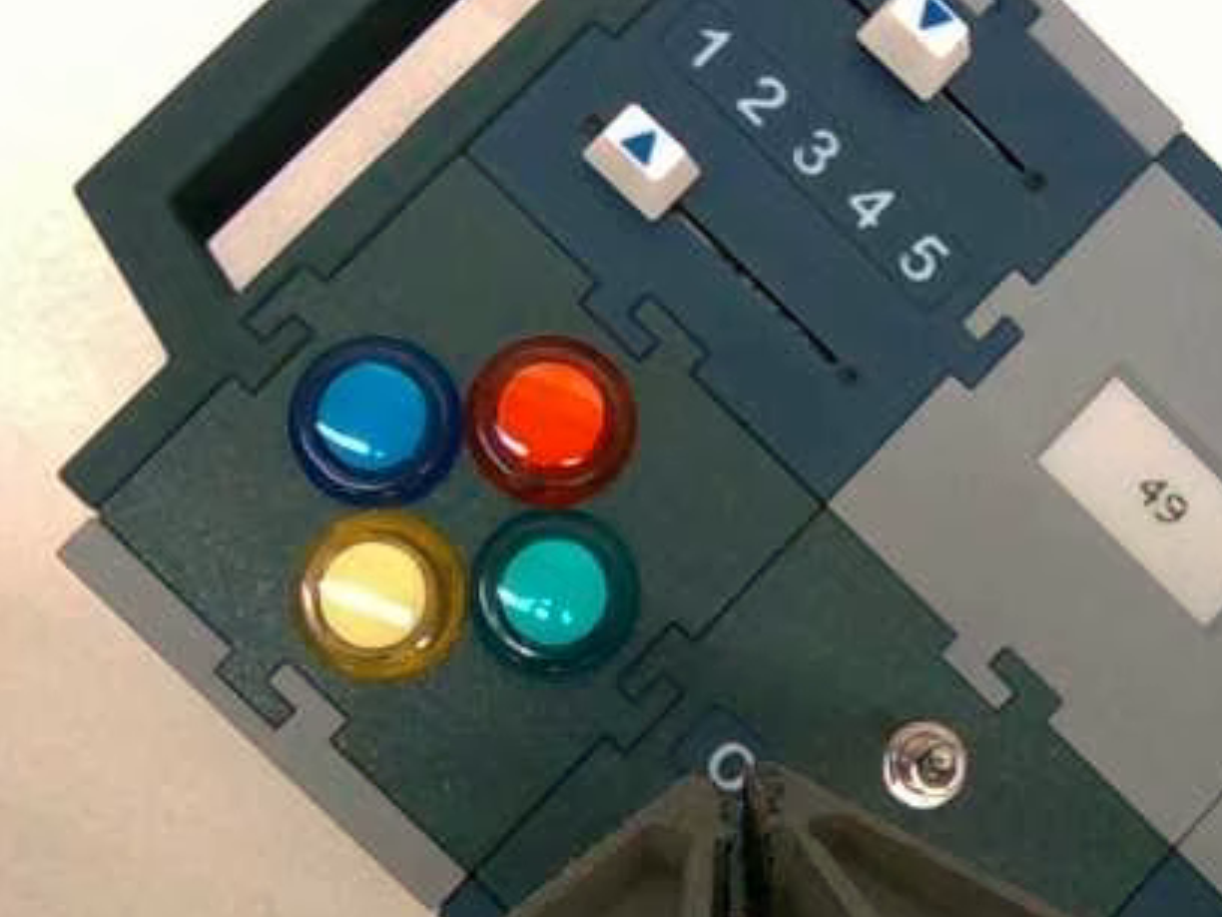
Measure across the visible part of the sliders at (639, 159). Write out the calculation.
Physical span ≈ 1.9 cm
Edge pixels: (607, 127), (679, 199)
Apparent span = √((679 - 607)² + (199 - 127)²) = 102 px
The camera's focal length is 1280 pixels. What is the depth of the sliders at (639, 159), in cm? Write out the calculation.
Depth = focal length · physical span / apparent span = 1280 · 1.9 / 102 = 23.8 cm
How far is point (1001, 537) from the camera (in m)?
0.263
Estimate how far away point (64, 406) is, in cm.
33.7
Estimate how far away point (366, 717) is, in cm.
25.1
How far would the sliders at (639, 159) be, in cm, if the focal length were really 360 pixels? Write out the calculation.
Depth = focal length · physical span / apparent span = 360 · 1.9 / 102 = 6.7 cm
